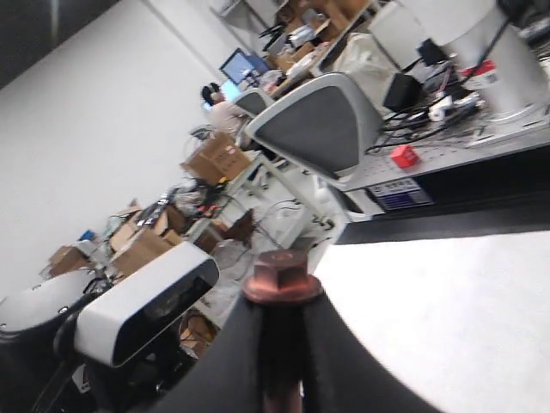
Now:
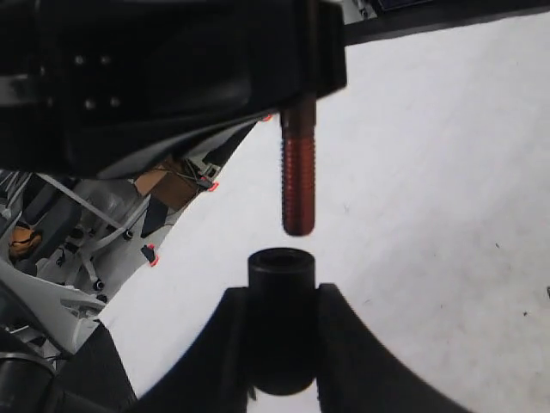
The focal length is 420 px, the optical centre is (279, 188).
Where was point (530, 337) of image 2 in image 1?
out of view
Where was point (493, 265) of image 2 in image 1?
out of view
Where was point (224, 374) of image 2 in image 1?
on the gripper
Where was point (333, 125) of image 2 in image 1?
hidden
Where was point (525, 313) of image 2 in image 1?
out of view
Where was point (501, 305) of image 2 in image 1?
out of view
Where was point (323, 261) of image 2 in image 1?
out of view
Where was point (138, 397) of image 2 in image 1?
on the gripper
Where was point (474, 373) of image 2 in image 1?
out of view
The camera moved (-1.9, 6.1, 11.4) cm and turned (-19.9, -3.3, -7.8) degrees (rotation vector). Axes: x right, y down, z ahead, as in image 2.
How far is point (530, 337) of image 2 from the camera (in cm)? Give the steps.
Same point in image 1: out of view, so can't triangulate
Depth by eye ≈ 26.1 cm
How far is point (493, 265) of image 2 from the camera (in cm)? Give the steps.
Same point in image 1: out of view, so can't triangulate
Depth by eye ≈ 30.1 cm
